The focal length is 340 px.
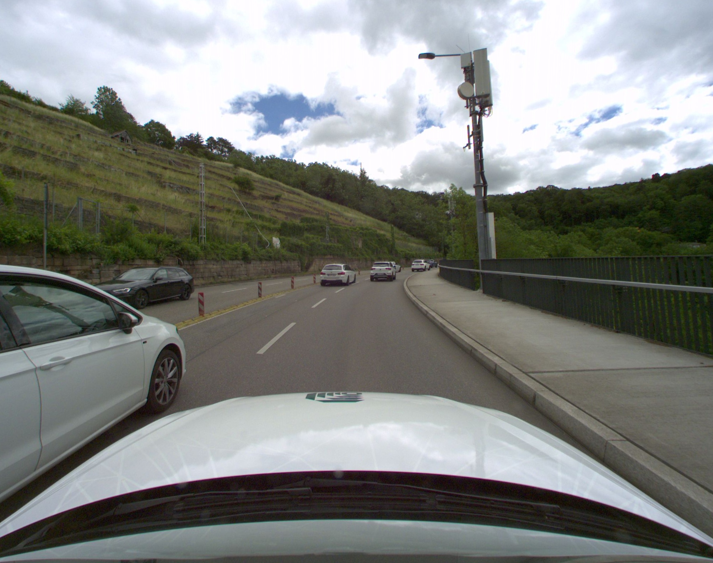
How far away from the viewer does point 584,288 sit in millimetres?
7352

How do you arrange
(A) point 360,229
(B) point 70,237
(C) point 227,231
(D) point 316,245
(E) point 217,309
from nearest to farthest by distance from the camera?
(E) point 217,309
(B) point 70,237
(C) point 227,231
(D) point 316,245
(A) point 360,229

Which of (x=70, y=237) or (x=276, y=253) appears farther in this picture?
(x=276, y=253)

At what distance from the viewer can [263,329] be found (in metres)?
8.01

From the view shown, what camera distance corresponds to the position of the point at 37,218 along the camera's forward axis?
500 inches

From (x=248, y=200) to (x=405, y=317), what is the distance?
1802 inches

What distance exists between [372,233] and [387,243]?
21.7 ft

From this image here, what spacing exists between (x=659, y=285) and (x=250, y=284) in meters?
22.3

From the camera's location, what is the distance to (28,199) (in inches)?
583

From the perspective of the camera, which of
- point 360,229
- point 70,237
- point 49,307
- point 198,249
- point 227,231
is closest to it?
point 49,307

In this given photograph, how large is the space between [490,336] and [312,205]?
68698 mm

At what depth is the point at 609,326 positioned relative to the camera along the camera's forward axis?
666 centimetres

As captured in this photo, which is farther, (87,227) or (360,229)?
(360,229)

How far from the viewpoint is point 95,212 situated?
52.2 feet

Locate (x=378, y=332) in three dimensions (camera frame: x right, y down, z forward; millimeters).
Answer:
(454, 1089, 7723)

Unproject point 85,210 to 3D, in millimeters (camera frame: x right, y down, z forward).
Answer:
(-14763, -3802, 17386)

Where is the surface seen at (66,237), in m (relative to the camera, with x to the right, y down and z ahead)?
(-12.20, -1.83, 13.47)

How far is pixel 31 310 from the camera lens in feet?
6.87

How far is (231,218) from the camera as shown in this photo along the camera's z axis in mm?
38351

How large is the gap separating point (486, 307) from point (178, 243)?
729 inches

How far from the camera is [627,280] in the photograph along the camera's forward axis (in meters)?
6.18

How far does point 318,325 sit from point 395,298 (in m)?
7.03

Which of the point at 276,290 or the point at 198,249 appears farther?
the point at 198,249
